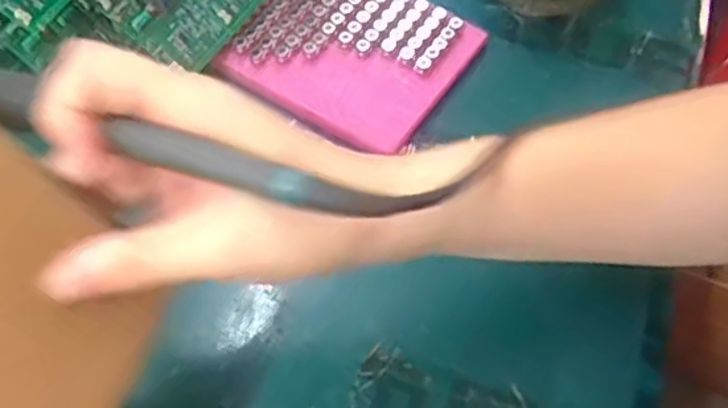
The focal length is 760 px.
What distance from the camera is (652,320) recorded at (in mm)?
376

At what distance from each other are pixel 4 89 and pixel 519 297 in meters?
0.251

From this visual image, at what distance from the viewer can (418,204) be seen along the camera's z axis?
240mm

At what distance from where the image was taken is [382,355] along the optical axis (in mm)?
361

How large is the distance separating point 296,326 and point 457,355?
0.078 metres

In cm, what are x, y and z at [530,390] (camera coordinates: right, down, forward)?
(7.7, 8.7, 35.5)

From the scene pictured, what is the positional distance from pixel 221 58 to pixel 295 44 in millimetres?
44

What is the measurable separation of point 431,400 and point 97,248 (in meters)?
0.179

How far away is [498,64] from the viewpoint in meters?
0.447

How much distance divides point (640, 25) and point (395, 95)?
0.544ft

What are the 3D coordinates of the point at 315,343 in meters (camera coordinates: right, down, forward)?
(-0.024, 0.067, 0.361)

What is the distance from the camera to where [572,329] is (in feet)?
1.223

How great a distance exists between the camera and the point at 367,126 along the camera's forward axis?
0.416 meters

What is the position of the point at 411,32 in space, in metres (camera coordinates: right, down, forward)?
(0.027, -0.100, 0.441)

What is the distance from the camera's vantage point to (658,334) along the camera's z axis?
37.5cm

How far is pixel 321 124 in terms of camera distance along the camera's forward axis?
418 millimetres

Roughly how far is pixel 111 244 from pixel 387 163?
0.332ft

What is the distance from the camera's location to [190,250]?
0.245m
